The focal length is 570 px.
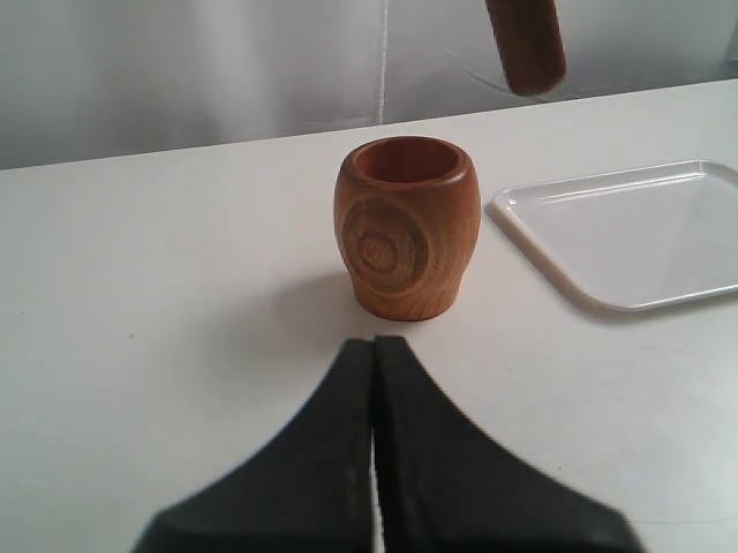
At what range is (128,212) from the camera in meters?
0.541

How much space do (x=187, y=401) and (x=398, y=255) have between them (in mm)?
158

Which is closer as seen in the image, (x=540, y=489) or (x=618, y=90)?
(x=540, y=489)

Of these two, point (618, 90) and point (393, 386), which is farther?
point (618, 90)

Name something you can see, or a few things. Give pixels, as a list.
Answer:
- pestle (525, 46)

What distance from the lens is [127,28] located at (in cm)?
59.4

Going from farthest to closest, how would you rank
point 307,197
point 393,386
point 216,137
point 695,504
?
point 216,137 → point 307,197 → point 695,504 → point 393,386

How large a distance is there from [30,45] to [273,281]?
399 millimetres

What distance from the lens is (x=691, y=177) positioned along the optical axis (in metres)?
0.516

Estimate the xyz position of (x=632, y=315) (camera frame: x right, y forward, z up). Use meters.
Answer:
(0.172, 0.370, -0.041)

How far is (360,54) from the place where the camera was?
65.6 cm

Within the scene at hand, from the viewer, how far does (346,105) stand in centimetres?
69.1

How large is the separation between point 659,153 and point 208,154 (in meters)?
0.467

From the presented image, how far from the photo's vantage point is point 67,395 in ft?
1.218

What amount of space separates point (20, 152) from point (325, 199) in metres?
0.401

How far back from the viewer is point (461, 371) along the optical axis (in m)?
0.336

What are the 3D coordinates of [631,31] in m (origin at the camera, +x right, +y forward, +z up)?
(0.339, 0.735, 0.281)

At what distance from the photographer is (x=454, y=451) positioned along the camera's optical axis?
7.4 centimetres
